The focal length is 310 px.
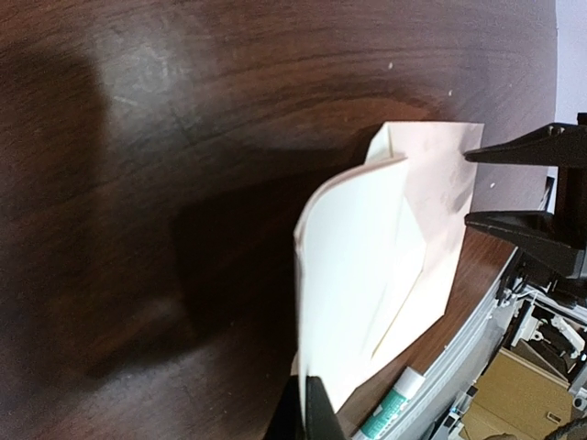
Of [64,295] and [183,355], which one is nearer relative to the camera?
[64,295]

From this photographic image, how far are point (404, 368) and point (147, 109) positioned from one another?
26.1 cm

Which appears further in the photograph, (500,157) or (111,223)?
(500,157)

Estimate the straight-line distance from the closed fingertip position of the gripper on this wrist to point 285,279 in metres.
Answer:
0.040

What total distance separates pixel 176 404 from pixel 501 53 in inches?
11.48

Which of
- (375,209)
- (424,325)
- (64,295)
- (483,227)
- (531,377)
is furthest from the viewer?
(531,377)

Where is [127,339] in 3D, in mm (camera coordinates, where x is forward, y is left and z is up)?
(78, 52, -33)

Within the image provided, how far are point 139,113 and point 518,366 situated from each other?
10.262 feet

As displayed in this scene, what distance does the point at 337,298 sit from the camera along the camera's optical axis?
128 millimetres

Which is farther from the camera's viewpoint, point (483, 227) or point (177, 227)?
point (483, 227)

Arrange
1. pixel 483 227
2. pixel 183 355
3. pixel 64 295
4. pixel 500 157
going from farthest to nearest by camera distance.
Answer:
pixel 483 227 > pixel 500 157 > pixel 183 355 > pixel 64 295

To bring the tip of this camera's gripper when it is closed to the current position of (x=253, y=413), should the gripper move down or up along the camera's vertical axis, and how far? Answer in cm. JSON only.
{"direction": "down", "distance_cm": 3.5}

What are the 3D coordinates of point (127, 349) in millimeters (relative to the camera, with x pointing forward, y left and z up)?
(79, 53, -37)

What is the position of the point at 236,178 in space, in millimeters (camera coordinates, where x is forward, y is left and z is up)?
(85, 18, 14)

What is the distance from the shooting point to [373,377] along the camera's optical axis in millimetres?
199

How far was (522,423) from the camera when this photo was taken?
172.6 centimetres

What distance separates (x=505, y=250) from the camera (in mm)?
348

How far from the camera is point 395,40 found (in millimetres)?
104

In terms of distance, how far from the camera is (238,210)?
0.089 metres

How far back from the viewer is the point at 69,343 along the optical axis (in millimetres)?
66

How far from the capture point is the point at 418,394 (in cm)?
31.0

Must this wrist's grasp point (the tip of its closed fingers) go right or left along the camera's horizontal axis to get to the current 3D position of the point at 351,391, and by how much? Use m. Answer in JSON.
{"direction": "right", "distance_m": 0.032}

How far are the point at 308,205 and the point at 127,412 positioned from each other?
9.7 centimetres

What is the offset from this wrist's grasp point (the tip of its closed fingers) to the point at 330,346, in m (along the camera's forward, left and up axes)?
(0.044, -0.013, -0.001)

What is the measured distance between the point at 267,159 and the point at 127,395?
3.59 inches

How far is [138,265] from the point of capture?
74 mm

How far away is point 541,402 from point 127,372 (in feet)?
9.974
